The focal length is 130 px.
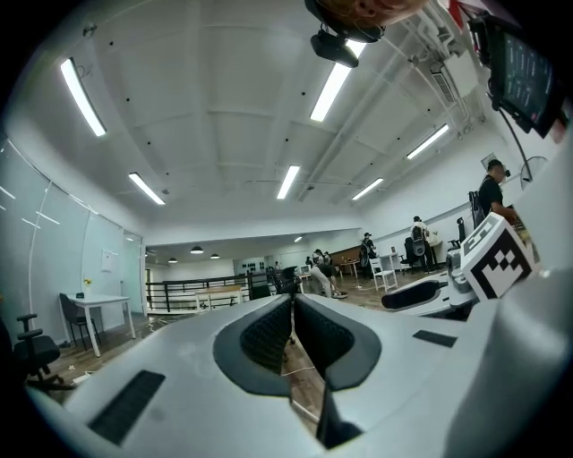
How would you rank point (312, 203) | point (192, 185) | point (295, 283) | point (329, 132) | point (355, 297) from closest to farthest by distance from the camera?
point (295, 283)
point (329, 132)
point (355, 297)
point (192, 185)
point (312, 203)

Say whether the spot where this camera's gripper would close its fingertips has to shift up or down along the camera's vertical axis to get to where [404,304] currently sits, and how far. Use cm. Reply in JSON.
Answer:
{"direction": "down", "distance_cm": 7.2}

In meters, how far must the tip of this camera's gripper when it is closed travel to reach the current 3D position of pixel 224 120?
3.088

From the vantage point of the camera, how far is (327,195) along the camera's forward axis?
4963mm

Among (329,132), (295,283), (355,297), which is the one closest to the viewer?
(295,283)

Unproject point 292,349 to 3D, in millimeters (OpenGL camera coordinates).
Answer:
(35, -1482, -1344)

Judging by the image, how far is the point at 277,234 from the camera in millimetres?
4349

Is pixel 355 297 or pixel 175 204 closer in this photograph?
pixel 355 297

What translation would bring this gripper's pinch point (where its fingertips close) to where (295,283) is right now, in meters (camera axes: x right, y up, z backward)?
(0.051, -0.522, -1.273)

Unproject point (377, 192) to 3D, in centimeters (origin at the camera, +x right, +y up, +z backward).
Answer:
(341.5, 142.3, -464.0)

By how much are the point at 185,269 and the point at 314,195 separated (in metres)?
5.644

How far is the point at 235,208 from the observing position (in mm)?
4194

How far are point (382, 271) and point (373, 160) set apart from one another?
3.048 m

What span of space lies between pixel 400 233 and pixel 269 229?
460.9 centimetres

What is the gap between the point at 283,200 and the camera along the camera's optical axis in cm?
479.4

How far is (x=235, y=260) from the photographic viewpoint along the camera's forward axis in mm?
4955

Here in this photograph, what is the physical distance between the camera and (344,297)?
308.6 centimetres

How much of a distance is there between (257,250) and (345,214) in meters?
3.883

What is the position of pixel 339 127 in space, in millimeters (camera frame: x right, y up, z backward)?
(1051, 2135, -2346)

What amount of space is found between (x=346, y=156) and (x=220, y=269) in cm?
560.2

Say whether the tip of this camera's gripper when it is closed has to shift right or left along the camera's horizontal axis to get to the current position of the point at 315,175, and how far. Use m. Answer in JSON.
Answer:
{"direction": "right", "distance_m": 0.756}

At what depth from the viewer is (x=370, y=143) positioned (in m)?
2.696

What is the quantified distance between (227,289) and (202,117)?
3529 millimetres

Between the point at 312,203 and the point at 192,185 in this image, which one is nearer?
the point at 192,185

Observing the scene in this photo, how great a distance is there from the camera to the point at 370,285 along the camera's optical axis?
356.6cm

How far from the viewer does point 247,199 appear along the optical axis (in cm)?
441.3
